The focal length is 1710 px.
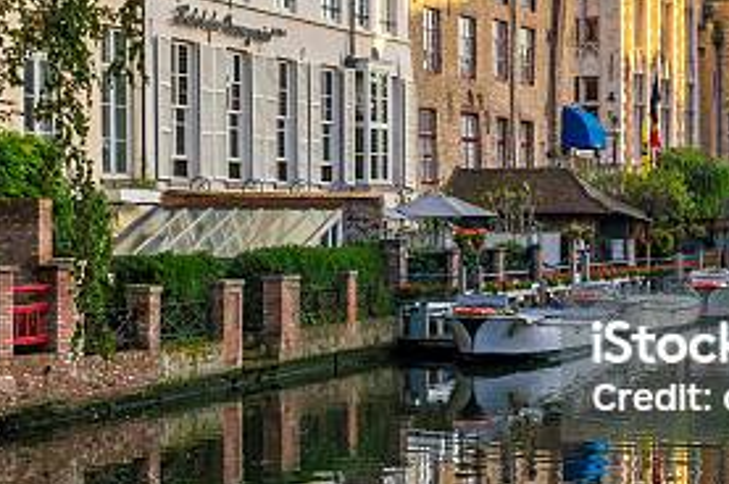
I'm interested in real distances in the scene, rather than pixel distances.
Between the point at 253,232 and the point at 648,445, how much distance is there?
1239 cm

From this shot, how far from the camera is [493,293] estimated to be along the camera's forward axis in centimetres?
3233

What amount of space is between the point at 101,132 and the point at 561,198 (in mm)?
15669

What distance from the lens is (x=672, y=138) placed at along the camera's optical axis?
59894 mm

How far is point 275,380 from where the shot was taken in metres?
25.3

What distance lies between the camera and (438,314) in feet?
97.1

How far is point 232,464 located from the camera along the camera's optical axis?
17269mm

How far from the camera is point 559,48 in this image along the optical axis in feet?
166

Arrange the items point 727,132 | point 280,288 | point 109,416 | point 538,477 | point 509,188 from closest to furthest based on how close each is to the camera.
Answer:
point 538,477, point 109,416, point 280,288, point 509,188, point 727,132

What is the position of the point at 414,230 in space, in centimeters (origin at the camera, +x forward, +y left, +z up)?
(3640, -107, 25)

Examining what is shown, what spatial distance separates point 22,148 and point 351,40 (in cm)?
1420

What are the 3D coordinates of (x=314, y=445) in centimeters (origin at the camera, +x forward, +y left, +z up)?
(1861, 54, -221)

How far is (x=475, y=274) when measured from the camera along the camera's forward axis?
1307 inches

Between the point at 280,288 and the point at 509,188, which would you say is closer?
the point at 280,288

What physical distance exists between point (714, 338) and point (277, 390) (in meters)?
13.3

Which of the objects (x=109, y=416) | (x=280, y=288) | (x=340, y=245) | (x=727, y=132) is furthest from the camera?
(x=727, y=132)

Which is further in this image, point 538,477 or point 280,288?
point 280,288

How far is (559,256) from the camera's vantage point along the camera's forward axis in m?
39.8

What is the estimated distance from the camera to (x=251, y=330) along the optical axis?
2585 cm

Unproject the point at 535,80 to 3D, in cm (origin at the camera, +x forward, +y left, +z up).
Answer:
(4903, -493, 467)

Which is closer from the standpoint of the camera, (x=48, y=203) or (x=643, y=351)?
(x=48, y=203)

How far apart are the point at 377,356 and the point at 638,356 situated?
16.3ft

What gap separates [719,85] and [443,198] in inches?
1330
